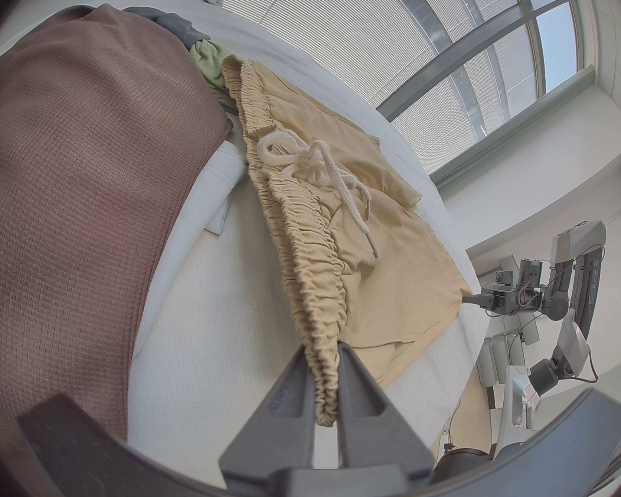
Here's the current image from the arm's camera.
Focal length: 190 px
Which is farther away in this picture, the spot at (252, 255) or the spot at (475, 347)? the spot at (475, 347)
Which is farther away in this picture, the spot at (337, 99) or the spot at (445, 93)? the spot at (445, 93)
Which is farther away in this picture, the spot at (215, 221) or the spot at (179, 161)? the spot at (215, 221)
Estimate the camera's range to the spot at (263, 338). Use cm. around 11.6 cm
